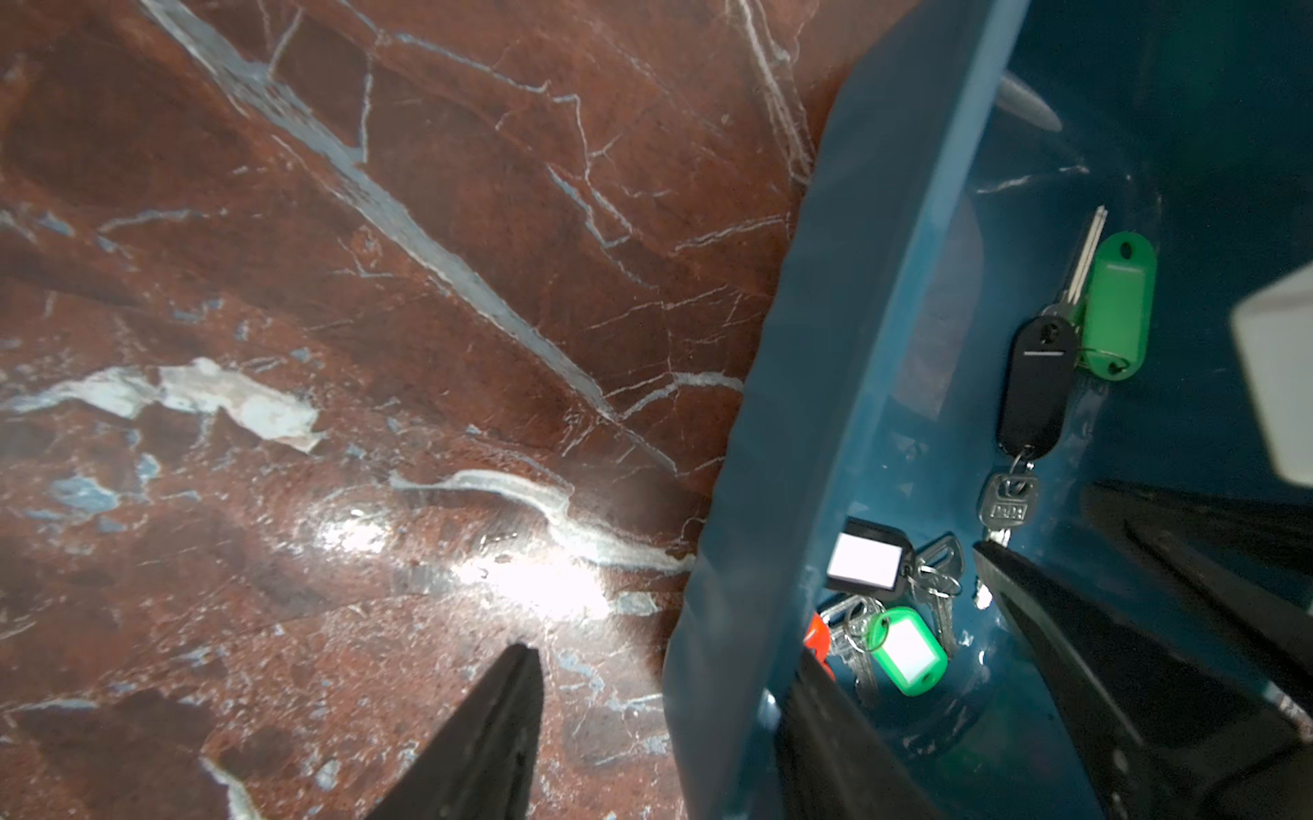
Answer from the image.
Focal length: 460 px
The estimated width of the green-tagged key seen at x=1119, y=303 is 0.023 m.
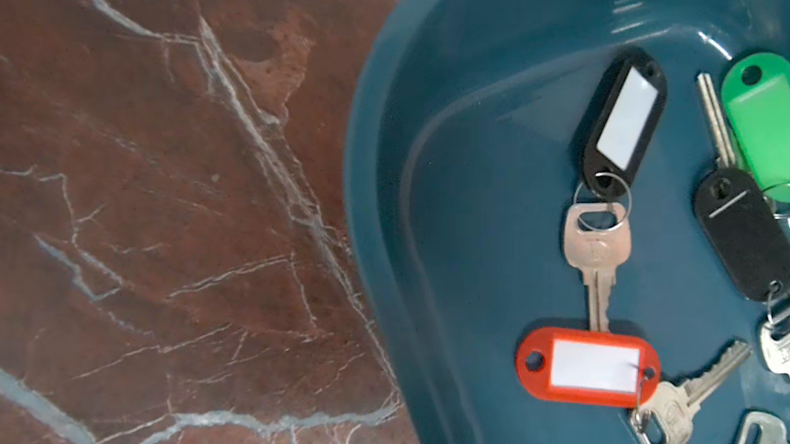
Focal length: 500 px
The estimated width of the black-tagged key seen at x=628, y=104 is 0.023 m.
